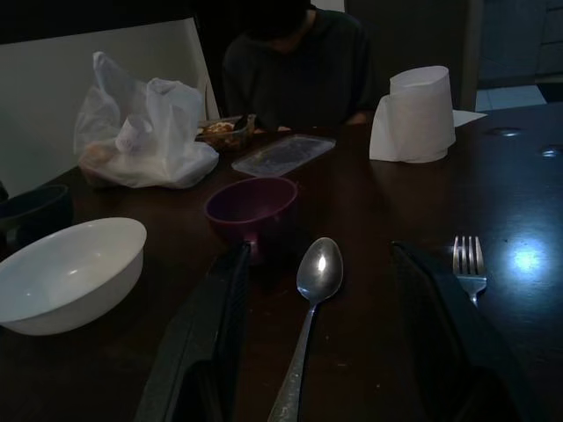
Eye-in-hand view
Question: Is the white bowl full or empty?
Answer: The white bowl looks empty.

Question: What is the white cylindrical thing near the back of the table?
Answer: A roll of paper

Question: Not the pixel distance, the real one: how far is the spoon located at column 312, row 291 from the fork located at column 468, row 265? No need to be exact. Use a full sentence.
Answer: In the real scene, the spoon located at column 312, row 291 and the fork located at column 468, row 265 are separated by 0.14 m, point to point.

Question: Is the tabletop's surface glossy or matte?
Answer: Glossy, with light reflections

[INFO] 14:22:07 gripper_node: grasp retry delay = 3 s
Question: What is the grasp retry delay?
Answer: 3 s

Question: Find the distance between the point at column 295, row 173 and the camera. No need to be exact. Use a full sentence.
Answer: The point at column 295, row 173 sits 0.56 m from the camera.

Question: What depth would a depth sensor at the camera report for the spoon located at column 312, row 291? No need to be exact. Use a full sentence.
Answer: From where the picture was taken, the spoon located at column 312, row 291 is about 0.30 m away.

